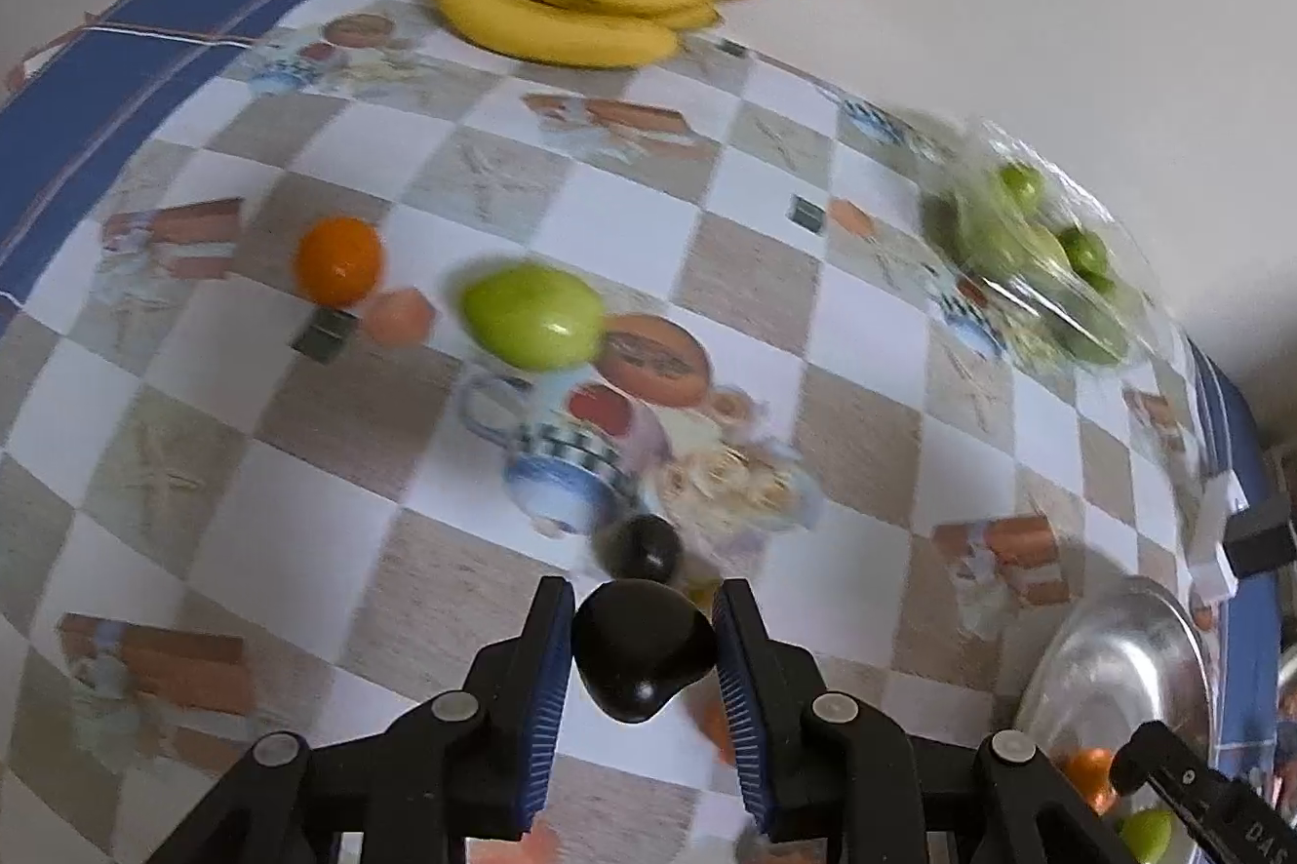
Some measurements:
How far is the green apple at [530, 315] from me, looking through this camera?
206 millimetres

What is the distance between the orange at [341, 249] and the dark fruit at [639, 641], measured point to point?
182 millimetres

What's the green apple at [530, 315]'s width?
52 millimetres

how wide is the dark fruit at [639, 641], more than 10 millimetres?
yes

